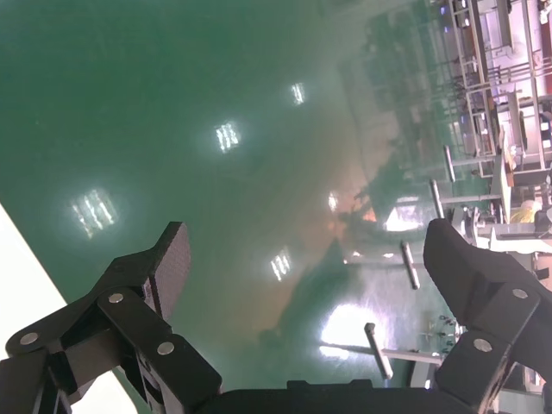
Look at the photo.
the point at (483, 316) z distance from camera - 8.7 cm
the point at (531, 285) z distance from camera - 10.1 cm
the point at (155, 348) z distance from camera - 8.2 cm
